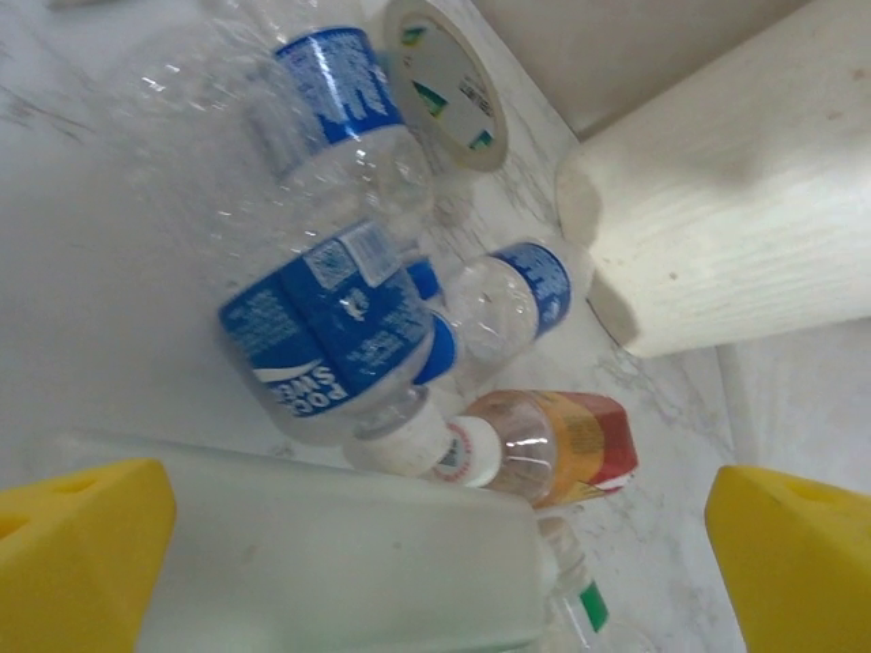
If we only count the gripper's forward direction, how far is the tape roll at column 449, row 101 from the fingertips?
approximately 282mm
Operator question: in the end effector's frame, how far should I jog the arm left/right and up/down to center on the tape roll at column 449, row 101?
right: 4mm and up: 31mm
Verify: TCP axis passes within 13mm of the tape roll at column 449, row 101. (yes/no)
no
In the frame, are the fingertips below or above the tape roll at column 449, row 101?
below
